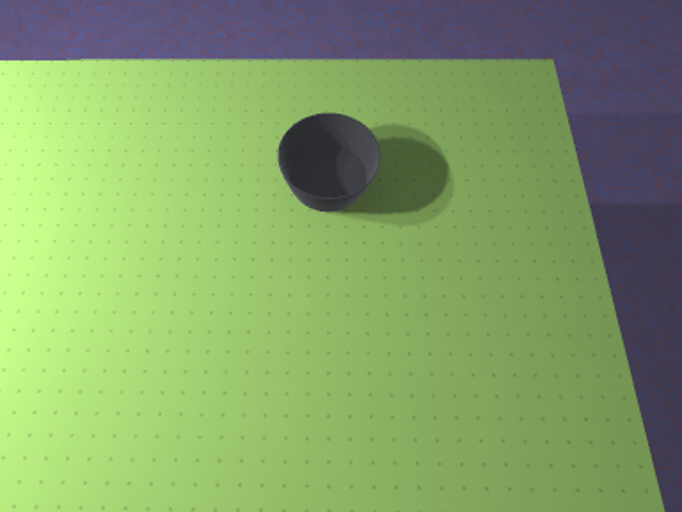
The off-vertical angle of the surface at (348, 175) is 90°.
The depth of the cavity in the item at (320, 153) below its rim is 0.044 m.
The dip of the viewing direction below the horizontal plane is 66°.
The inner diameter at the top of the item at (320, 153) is 0.108 m.
